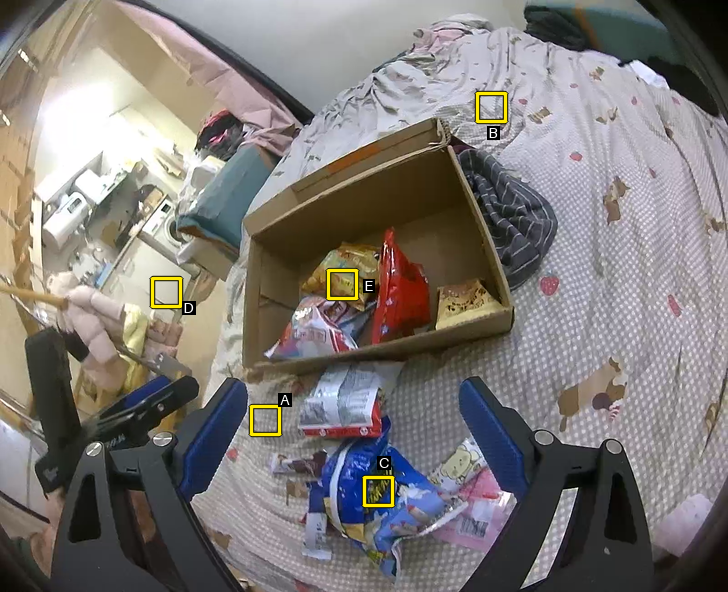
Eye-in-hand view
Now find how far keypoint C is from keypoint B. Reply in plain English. It's about 68.0 cm.
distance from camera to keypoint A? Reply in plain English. 33.4 cm, roughly.
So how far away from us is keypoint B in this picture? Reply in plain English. About 43.6 cm.
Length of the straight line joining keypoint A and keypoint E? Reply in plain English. It comes to 20.3 cm.
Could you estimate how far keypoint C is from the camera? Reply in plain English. It's 20.1 cm away.
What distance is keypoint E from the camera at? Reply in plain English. About 31.4 cm.
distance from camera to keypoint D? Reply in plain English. About 230.2 cm from the camera.
